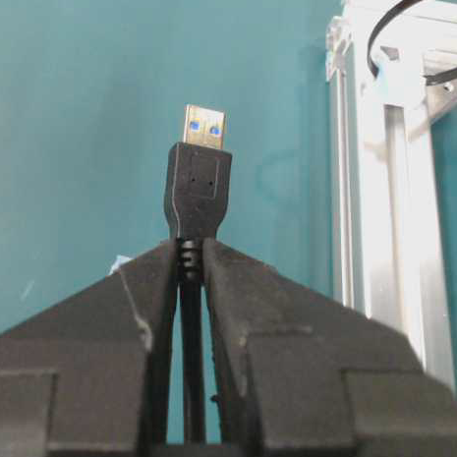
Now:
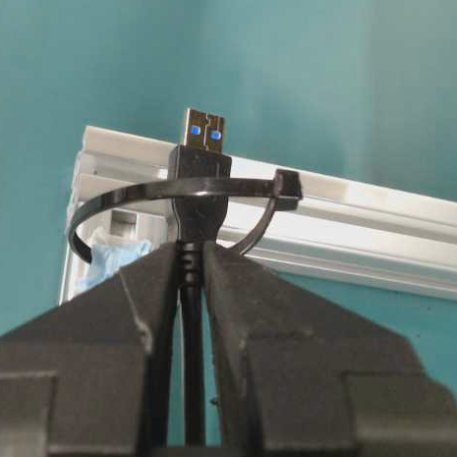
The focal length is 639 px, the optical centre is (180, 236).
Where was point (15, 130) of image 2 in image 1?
[276, 8]
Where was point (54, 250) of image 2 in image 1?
[321, 93]
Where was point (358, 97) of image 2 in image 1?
out of view
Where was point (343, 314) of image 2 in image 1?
on the gripper
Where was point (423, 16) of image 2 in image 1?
out of view
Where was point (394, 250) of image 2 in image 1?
out of view
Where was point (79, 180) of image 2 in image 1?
[348, 26]
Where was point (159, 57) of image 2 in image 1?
out of view
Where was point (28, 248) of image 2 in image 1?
[301, 91]
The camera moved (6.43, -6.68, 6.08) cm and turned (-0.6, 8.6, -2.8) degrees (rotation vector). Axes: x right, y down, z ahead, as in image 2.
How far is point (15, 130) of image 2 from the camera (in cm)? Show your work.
In image 1: (276, 8)
Lens distortion: small
With the camera's turn undone = (276, 8) rotated by (0.6, -8.6, 2.8) degrees = (191, 6)
Shift in x = 191 - 15 = 176 px
Pixels from centre = 191 - 180 = 11 px
Depth = (focal length × move right - pixels from centre × move ahead) / shift = (639 × 6.43 - 11 × 6.08) / 176 = (4108.77 - 66.88) / 176 = 4041.89 / 176 = 23.0 cm
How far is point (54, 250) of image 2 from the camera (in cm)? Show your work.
In image 1: (321, 93)
Lens distortion: small
With the camera's turn undone = (321, 93) rotated by (0.6, -8.6, 2.8) degrees = (230, 94)
Shift in x = 230 - 54 = 176 px
Pixels from centre = 230 - 180 = 50 px
Depth = (focal length × move right - pixels from centre × move ahead) / shift = (639 × 6.43 - 50 × 6.08) / 176 = (4108.77 - 304) / 176 = 3804.77 / 176 = 21.6 cm
